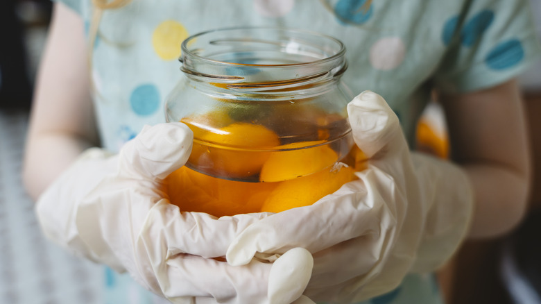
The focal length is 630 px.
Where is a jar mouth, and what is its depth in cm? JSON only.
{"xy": [261, 55], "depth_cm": 34.0}
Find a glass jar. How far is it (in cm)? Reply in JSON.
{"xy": [261, 121], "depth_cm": 27.2}
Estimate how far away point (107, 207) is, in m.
0.31
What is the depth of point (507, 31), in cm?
39.1
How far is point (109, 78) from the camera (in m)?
0.40
